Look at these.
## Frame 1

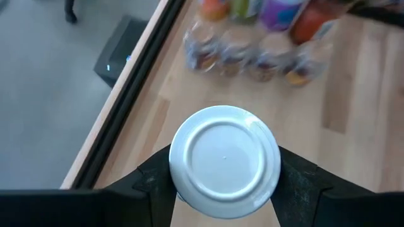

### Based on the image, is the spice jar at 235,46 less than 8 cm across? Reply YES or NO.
YES

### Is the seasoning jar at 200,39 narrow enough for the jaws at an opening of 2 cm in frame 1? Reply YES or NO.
NO

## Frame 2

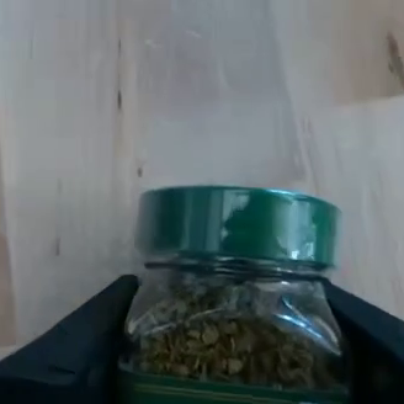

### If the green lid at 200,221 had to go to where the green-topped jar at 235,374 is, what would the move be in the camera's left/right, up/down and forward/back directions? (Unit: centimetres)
0.6 cm right / 2.7 cm down / 0.6 cm back

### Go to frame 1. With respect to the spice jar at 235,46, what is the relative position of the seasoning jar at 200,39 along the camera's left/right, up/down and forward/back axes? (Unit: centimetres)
3.7 cm left / 0.9 cm up / 0.5 cm forward

